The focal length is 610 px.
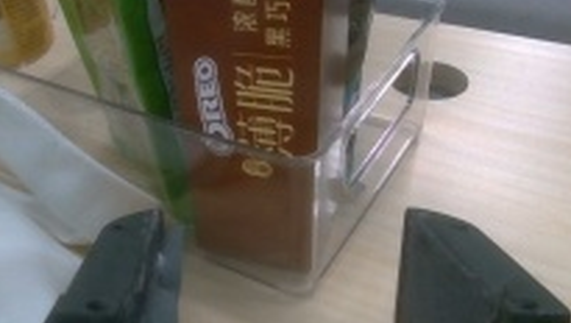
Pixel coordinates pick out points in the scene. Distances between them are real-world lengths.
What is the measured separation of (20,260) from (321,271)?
0.132 m

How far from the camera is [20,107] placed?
0.544 feet

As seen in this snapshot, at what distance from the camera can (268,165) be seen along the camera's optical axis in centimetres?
22.7

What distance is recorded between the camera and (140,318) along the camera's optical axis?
2.98 inches

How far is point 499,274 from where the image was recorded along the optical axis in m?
0.080

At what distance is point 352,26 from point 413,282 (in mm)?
182

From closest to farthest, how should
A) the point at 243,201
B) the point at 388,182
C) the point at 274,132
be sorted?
the point at 274,132 → the point at 243,201 → the point at 388,182

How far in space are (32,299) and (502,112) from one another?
28.3 centimetres

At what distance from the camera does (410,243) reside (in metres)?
0.098

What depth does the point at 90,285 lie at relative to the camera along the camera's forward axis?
0.074 metres

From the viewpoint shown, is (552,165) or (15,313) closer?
(15,313)

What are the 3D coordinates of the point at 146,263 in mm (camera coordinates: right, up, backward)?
(-19, -14, -82)

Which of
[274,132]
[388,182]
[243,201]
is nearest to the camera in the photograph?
[274,132]

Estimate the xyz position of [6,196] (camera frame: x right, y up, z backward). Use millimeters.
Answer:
(-134, -17, -280)

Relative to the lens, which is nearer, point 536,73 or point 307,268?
point 307,268

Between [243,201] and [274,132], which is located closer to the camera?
[274,132]

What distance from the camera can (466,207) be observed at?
1.021 feet

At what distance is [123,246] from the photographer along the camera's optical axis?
0.086m

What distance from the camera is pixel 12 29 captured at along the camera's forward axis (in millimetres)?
315

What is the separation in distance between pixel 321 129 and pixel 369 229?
0.091 metres

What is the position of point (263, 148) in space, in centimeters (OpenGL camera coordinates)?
(-0.8, 0.4, -22.1)

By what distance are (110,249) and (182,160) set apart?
15.9 centimetres

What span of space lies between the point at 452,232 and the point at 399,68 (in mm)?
185
